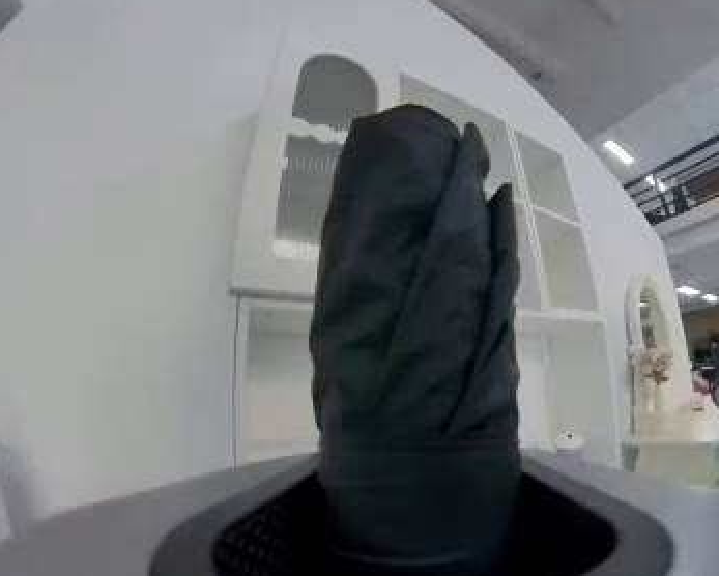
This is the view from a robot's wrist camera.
depth reading for the spot at (641, 154): 3.779 meters.
larger camera distance the spot at (168, 303) or the umbrella @ (413, 334): The spot at (168, 303).
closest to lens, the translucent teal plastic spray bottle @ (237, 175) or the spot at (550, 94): Translucent teal plastic spray bottle not found.
